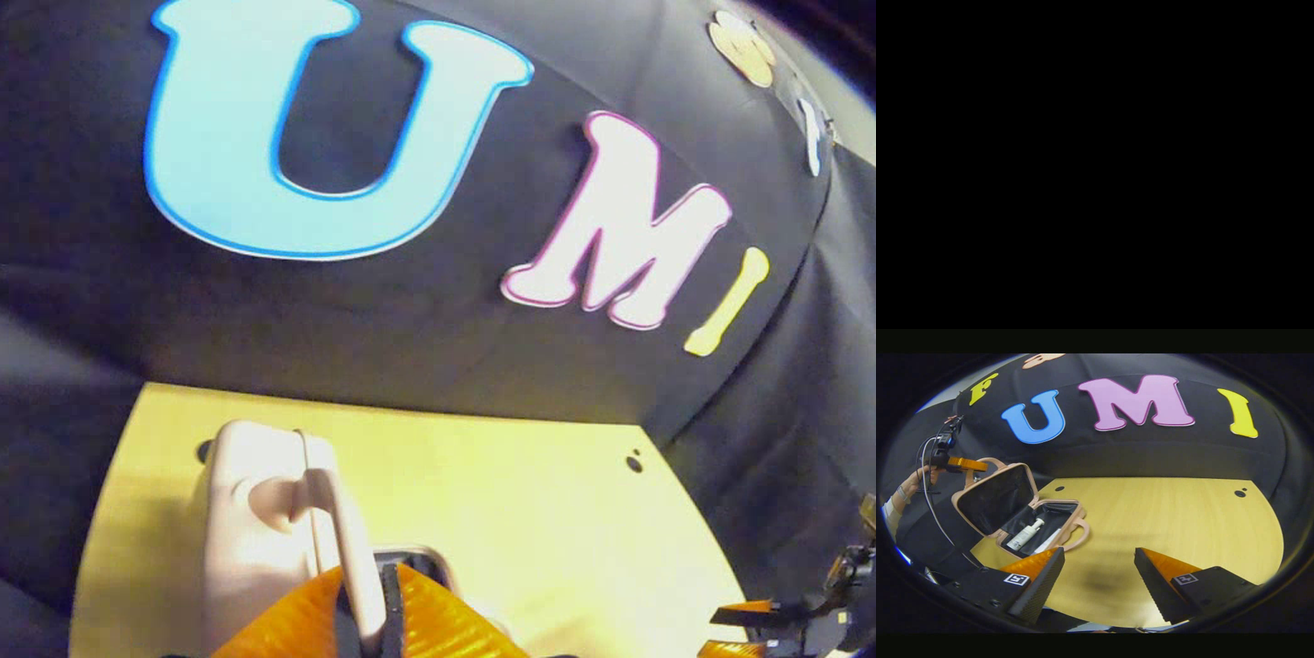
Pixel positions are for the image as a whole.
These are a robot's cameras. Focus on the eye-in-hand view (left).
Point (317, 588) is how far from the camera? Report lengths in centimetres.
roughly 9.5 cm

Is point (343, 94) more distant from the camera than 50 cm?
no

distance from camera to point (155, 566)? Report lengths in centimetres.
roughly 26.3 cm

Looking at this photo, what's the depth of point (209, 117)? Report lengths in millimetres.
roughly 233 mm

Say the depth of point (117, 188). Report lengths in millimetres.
roughly 256 mm

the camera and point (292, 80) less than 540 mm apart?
yes

